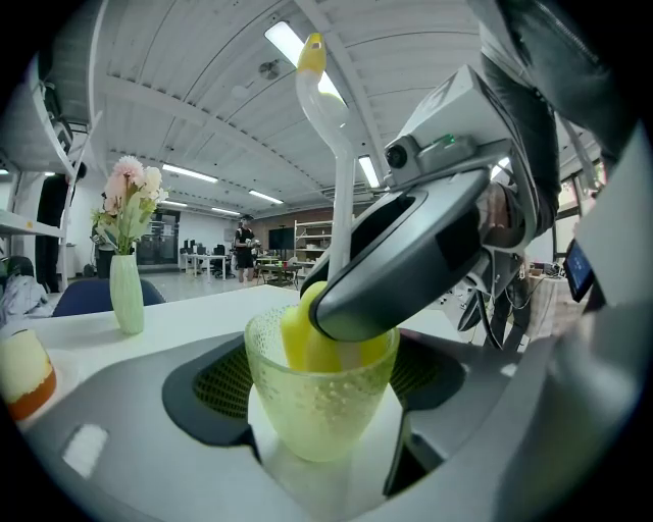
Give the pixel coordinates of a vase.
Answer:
[126,290]

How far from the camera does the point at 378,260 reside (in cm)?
6.3

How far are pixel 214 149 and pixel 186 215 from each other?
3.21 metres

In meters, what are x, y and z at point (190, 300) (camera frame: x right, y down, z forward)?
(-0.354, 0.115, 0.329)

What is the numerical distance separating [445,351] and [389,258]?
39mm

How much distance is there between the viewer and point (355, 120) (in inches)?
70.19

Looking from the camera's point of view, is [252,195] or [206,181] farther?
[252,195]

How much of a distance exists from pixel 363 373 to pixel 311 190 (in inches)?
183.54

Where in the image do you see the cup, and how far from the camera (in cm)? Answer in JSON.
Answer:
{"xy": [320, 399], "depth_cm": 3.5}

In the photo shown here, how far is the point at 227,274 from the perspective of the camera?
4374 millimetres

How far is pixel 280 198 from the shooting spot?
4.50m

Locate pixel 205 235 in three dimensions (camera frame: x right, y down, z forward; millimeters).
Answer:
(-3954, -775, 4448)

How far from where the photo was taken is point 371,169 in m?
2.54

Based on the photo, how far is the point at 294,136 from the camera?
7.091ft

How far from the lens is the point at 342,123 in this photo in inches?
72.64

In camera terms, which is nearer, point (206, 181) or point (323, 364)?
point (323, 364)

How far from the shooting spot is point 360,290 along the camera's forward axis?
5.9cm

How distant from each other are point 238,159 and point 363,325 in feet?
12.42

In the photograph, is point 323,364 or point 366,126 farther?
point 366,126
